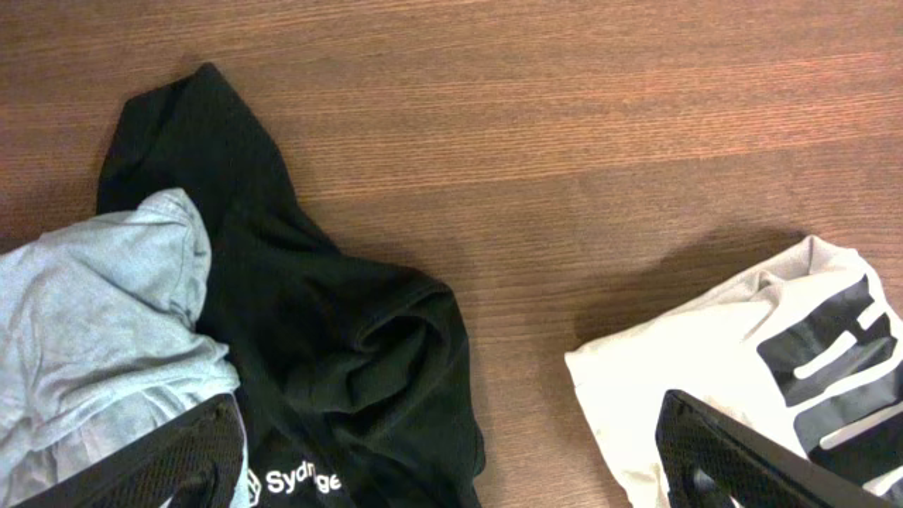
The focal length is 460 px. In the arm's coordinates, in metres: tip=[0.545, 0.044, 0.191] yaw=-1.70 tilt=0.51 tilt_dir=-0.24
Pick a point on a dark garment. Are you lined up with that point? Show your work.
Dark garment: at (336, 323)
Where the gripper would land: (432, 327)
Offset right in the picture ≈ -0.055 m
Offset up in the picture ≈ 0.000 m
Picture right, in the arm's axes = (cos(yaw), sin(yaw)) = (cos(-1.70), sin(-1.70)) = (-0.129, -0.992)
Picture up, in the arm's axes = (-sin(yaw), cos(yaw)) = (0.992, -0.129)
Move = offset right * picture right + offset up * picture up = -0.055 * (-0.129, -0.992) + 0.000 * (0.992, -0.129) = (0.007, 0.055) m
Target = tip + move = (0.545, 0.044) + (0.007, 0.055) = (0.552, 0.099) m
Length of the move = sqrt(0.007^2 + 0.055^2) = 0.055 m
Lined up (within 0.02 m)? 0.055 >= 0.02, so no
